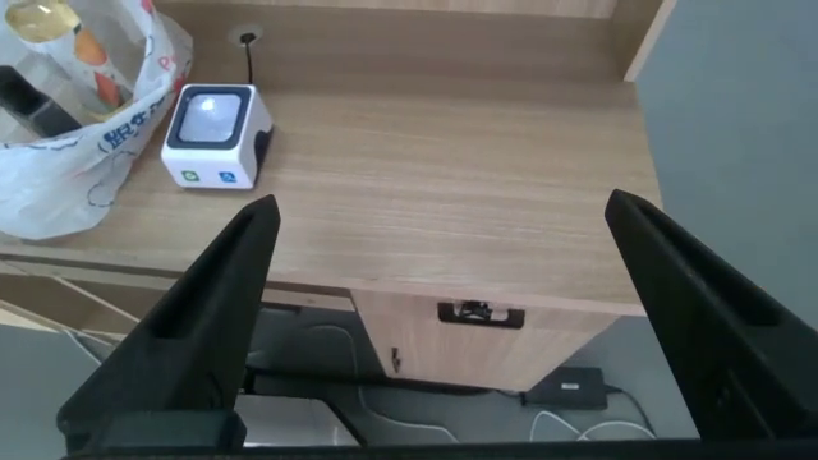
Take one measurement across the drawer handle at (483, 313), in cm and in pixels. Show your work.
Actual span ≈ 10.5 cm
Endpoints: (437, 309), (525, 318)
Apparent span = sqrt((525 - 437)^2 + (318 - 309)^2) = 88 px
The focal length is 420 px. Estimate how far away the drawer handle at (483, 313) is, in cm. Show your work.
Depth = focal length * actual span / apparent span = 420 * 10.5 / 88 = 50.1 cm
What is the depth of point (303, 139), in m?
0.542
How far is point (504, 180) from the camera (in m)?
0.501
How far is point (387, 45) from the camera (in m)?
0.641
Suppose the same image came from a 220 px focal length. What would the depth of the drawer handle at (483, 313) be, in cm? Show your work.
Depth = focal length * actual span / apparent span = 220 * 10.5 / 88 = 26.2 cm
